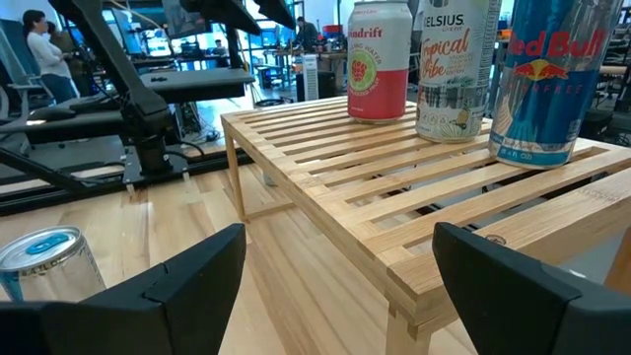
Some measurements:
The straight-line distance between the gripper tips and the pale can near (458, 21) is 21.3 cm.
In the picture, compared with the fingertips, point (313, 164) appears higher.
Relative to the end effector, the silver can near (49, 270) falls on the left.
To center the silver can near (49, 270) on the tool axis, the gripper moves 19.2 cm to the left and 7.9 cm down.
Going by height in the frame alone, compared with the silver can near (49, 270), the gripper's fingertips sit higher.
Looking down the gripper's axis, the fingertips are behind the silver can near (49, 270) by 8.5 cm.
